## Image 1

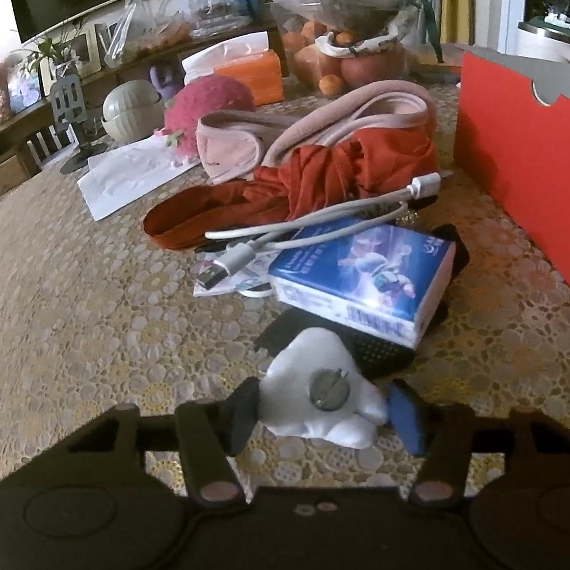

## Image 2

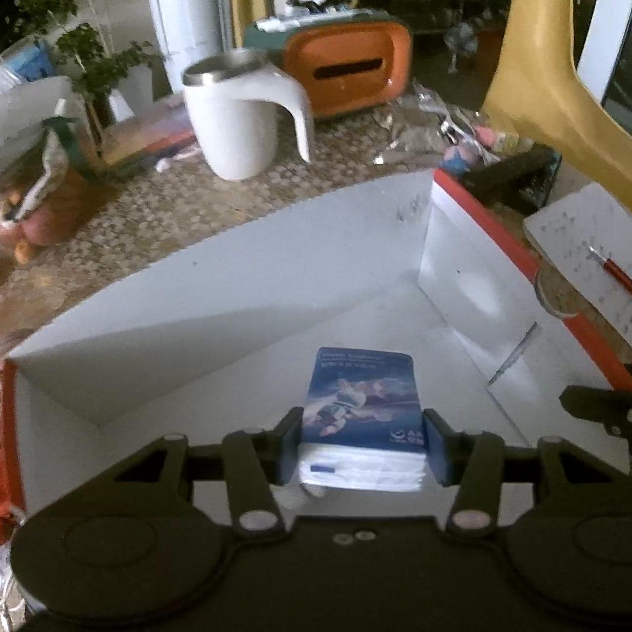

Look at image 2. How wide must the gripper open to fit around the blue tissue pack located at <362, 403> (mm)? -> 45mm
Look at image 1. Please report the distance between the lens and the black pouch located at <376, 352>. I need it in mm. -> 172mm
